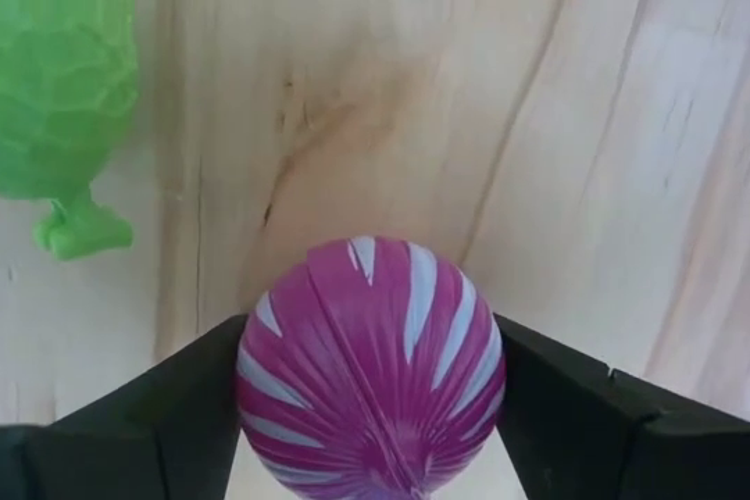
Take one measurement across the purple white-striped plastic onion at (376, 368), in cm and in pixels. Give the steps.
True size ≈ 4.7 cm
Edges: (238, 368), (503, 368)
Size in the image = 503 − 238 = 265 px
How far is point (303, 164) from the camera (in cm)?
10.1
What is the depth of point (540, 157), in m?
0.10
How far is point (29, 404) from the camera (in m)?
0.11
